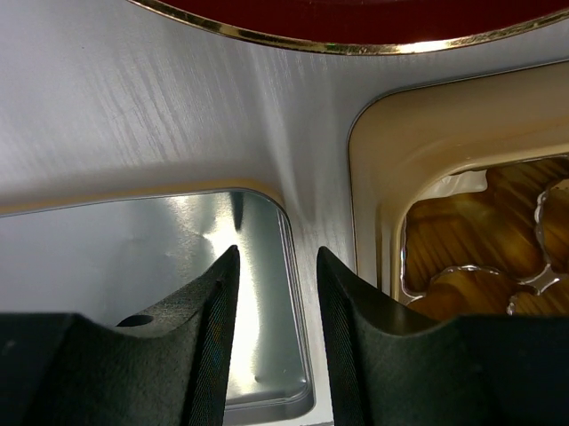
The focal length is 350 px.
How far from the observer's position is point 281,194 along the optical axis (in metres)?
0.147

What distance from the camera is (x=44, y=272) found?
6.48 inches

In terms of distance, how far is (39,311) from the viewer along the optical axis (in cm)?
17.9

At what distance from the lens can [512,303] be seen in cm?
12.4

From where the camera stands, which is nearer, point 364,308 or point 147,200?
point 364,308

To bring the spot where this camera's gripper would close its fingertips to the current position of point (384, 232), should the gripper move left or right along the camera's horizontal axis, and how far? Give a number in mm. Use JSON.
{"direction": "right", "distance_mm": 30}

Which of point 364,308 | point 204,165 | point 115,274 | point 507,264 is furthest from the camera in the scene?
point 115,274

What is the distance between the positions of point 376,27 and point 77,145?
0.368 feet

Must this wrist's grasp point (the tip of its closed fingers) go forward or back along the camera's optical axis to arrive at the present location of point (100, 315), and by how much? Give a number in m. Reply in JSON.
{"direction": "forward", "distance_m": 0.033}

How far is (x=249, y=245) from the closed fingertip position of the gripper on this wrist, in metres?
0.018

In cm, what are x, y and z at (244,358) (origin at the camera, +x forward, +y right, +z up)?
(20.9, -2.4, -8.6)

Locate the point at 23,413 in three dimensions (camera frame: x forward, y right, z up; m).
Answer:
(0.029, -0.022, -0.017)

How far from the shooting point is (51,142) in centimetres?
12.9

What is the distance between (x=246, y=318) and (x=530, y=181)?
143 millimetres

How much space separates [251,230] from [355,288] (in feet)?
0.221

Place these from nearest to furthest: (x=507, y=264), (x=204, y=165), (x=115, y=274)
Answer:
1. (x=507, y=264)
2. (x=204, y=165)
3. (x=115, y=274)

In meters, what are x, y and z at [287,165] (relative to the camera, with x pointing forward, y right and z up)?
(0.139, 0.001, 0.020)

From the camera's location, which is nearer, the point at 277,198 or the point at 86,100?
the point at 86,100

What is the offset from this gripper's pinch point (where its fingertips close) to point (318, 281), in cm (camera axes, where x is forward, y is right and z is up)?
(-1.0, 1.7, -0.8)

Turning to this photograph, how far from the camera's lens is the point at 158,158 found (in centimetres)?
13.5

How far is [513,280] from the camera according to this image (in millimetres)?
108

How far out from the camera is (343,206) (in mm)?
151

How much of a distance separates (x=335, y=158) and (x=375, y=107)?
0.025 meters

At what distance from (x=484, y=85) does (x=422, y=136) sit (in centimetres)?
4.2

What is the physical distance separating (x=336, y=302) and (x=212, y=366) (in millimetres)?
37

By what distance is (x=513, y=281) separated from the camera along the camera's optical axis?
0.355 ft

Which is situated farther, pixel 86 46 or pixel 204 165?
pixel 204 165
